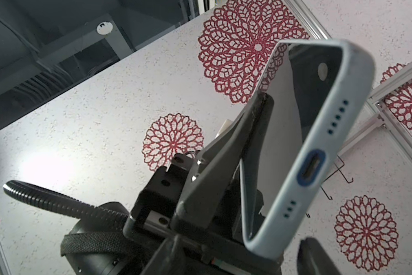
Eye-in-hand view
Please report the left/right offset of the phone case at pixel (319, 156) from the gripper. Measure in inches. Relative to the jaws, the side-to-side position of the phone case at pixel (319, 156) is 0.9 inches to the right.
